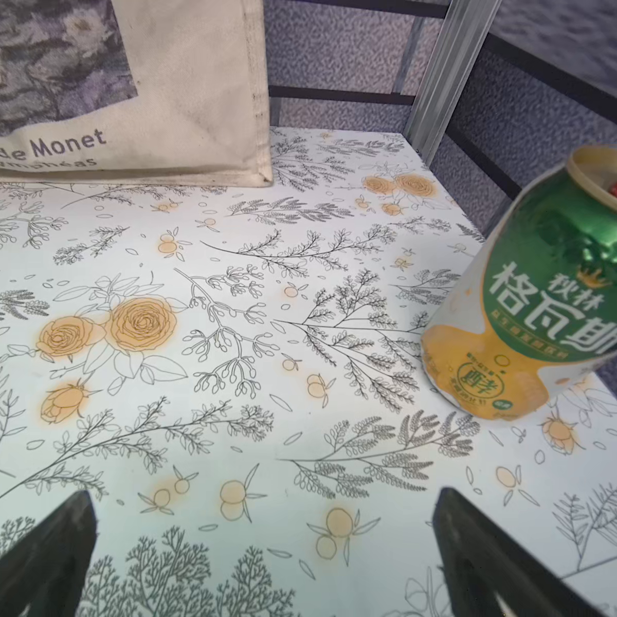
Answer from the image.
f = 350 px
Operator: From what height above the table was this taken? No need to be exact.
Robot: 16 centimeters.
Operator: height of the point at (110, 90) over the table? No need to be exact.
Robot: 7 centimeters.
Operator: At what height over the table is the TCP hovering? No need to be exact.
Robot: 6 centimeters.
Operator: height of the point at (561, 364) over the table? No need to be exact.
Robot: 6 centimeters.
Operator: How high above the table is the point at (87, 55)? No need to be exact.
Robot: 9 centimeters.
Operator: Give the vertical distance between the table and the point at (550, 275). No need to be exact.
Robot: 9 centimeters.
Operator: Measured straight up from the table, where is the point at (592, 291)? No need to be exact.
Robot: 9 centimeters.
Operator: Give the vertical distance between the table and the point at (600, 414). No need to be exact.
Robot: 0 centimeters.
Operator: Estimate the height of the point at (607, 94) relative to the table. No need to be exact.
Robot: 10 centimeters.
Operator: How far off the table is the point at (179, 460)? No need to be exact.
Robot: 0 centimeters.
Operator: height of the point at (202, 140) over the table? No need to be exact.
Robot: 4 centimeters.
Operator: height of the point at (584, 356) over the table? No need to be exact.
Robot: 7 centimeters.
